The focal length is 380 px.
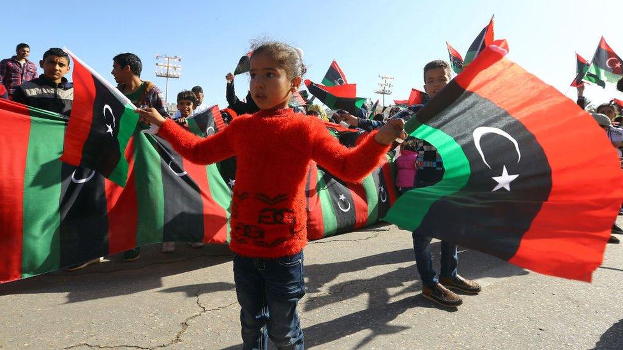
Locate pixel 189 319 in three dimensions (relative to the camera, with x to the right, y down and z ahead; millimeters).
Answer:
(-854, 1008, 2666)

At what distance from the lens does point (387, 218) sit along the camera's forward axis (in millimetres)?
2428

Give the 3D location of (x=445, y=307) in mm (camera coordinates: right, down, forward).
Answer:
(1014, 1002, 2879)

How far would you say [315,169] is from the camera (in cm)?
489

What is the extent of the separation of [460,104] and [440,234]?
737mm

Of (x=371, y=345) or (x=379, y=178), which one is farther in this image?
(x=379, y=178)

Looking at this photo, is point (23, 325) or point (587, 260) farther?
point (23, 325)

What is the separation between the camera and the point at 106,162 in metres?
3.17

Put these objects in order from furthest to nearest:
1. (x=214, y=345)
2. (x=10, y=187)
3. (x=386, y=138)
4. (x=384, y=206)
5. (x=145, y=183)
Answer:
(x=384, y=206) → (x=145, y=183) → (x=10, y=187) → (x=214, y=345) → (x=386, y=138)

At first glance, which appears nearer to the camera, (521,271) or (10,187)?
(10,187)

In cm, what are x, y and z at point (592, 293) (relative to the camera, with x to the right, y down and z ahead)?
(234, 99, 318)

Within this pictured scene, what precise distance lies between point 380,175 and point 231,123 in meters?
4.28

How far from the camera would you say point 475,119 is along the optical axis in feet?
7.13

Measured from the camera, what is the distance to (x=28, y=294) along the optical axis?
303 cm

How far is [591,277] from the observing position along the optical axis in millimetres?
1628

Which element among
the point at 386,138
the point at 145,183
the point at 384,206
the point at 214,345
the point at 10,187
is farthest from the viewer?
the point at 384,206

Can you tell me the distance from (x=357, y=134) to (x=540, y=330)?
414 centimetres

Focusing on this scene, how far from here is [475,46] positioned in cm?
514

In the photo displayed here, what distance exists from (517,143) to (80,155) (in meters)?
3.09

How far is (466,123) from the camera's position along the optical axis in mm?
2193

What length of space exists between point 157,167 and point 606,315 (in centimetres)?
387

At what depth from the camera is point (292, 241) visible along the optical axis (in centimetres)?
174

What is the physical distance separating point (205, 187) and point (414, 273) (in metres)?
2.25
